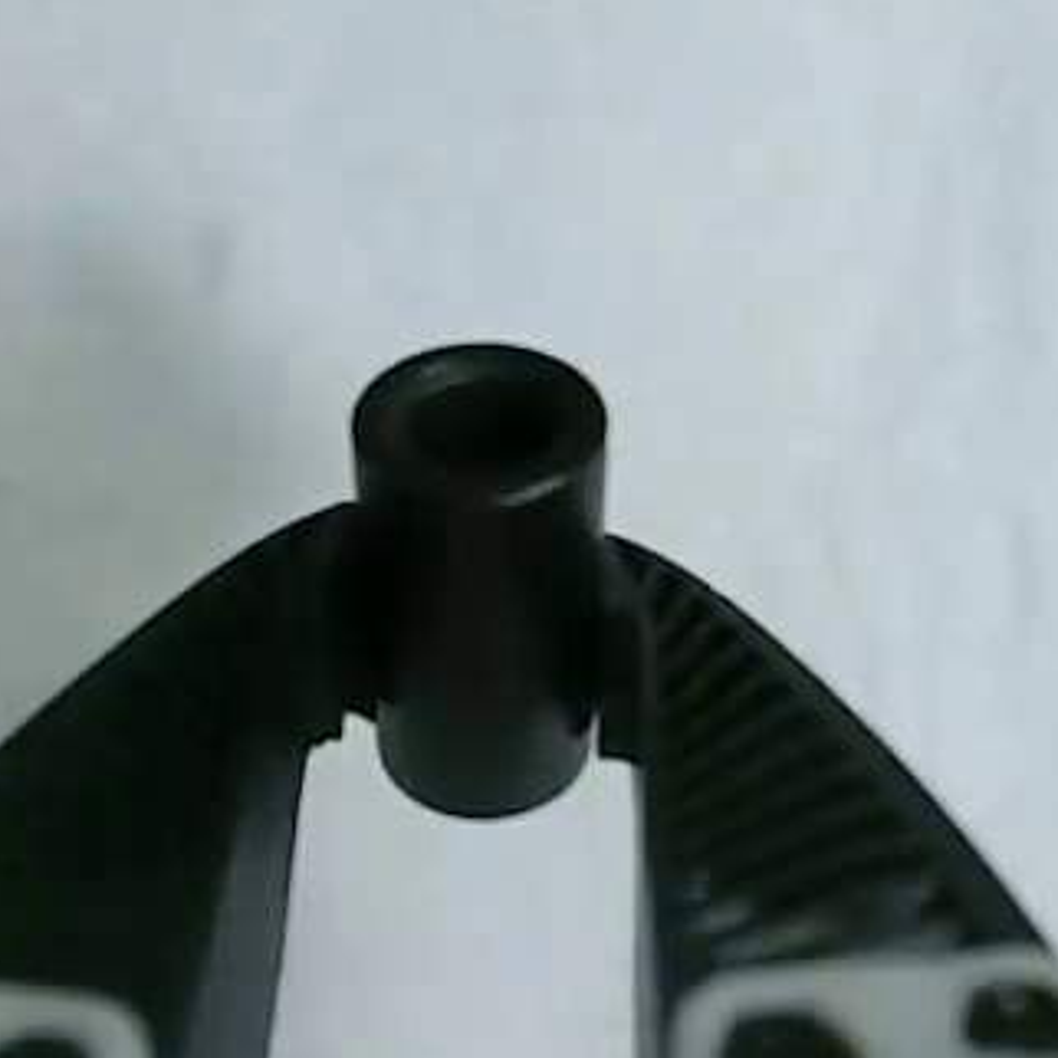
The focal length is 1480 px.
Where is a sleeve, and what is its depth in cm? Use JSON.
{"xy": [484, 550], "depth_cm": 11.3}
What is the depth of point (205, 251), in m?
0.178
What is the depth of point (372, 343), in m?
0.179
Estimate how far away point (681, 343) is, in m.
0.183
